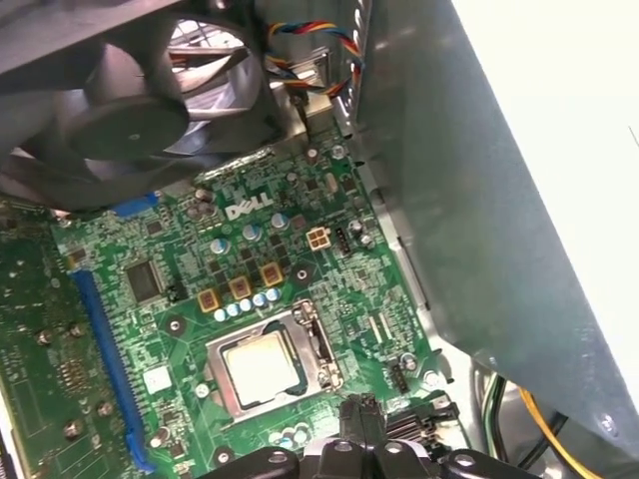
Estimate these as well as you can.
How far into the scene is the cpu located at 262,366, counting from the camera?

20.8 centimetres.

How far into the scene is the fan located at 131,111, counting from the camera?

11.2 centimetres.

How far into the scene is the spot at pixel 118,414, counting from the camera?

19.8 centimetres.

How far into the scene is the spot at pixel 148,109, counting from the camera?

11.4 centimetres.

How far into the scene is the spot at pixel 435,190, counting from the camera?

13.3 centimetres.

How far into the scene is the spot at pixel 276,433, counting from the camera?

21.0 centimetres.

